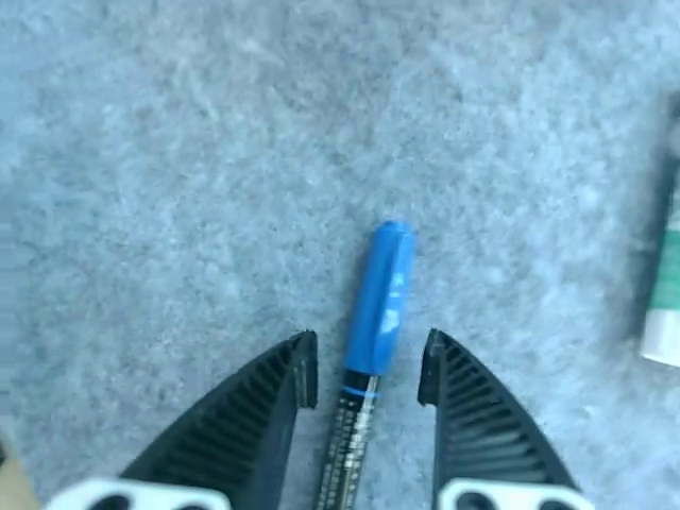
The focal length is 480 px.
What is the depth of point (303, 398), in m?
0.117
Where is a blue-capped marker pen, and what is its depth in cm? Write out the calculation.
Location: (376, 321)
Endpoints: (345, 363), (384, 371)
Size in the image = √((384 - 345)² + (371 - 363)²) = 40 px
Actual size ≈ 1.1 cm
Distance = focal length · actual size / size in the image = 480 · 1.1 / 40 = 13.2 cm
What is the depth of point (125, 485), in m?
0.073
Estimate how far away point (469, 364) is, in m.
0.109
